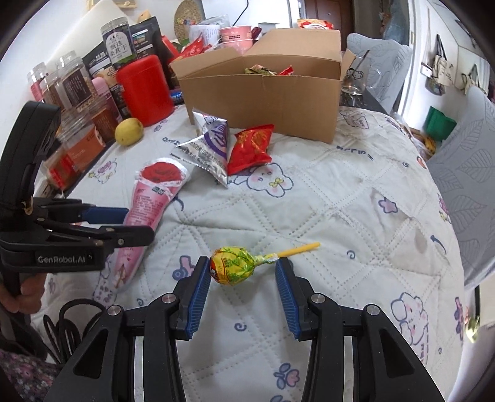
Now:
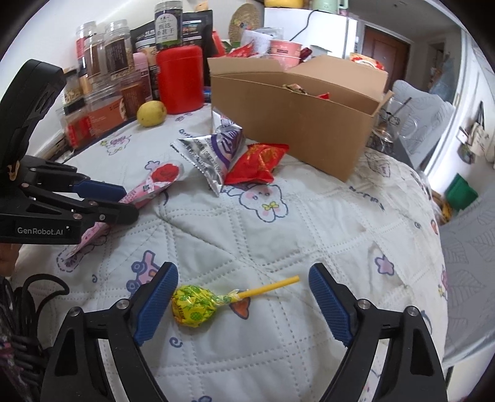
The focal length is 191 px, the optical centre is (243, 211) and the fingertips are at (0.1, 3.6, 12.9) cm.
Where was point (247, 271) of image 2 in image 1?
[280, 241]
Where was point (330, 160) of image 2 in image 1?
[313, 127]
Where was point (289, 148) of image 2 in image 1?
[274, 127]
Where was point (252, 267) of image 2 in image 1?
[283, 237]
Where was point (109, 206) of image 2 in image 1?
[125, 230]
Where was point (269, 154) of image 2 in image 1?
[259, 137]
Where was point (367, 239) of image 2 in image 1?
[366, 188]
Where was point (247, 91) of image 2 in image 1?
[218, 85]
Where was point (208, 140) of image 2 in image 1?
[202, 139]
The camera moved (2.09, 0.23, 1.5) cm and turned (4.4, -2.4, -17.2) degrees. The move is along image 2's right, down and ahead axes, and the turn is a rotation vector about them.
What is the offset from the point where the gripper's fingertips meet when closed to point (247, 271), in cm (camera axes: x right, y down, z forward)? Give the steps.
Match in image 1: (280, 241)
Lens distortion: small
Without the rotation = (280, 241) rotated by (-4.4, 2.4, 17.2) degrees = (276, 267)
Disparity in x = 276 − 247 = 29 px
Pixels from centre = 276 − 243 = 33 px
Depth = (focal length × move right − pixels from centre × move ahead) ÷ disparity = (191 × 2.09 − 33 × 1.5) ÷ 29 = (399.19 − 49.5) ÷ 29 = 349.69 ÷ 29 = 12.1 cm
Right of the camera = (x − centre x) × depth ÷ focal length = (247 − 243) × 12.1 ÷ 191 = 0.3 cm
Down from the camera = (y − centre y) × depth ÷ focal length = (271 − 211) × 12.1 ÷ 191 = 3.8 cm
Offset = (right, down, depth) − fingertips = (0.3, 3.8, 12.1) − (0.1, 3.6, 12.9) = (0.2, 0.2, -0.8) cm
Between the fingers? yes
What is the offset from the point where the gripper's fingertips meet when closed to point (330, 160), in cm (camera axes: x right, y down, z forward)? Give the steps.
Match in image 1: (313, 127)
Lens distortion: too large to triangulate
Depth by eye ≈ 19.8 cm
Right of the camera ≈ 10.0 cm
Down from the camera ≈ -5.9 cm
Offset = (right, down, depth) − fingertips = (10.0, -5.9, 19.8) − (0.1, 3.6, 12.9) = (9.9, -9.5, 6.9) cm
Between the fingers? no
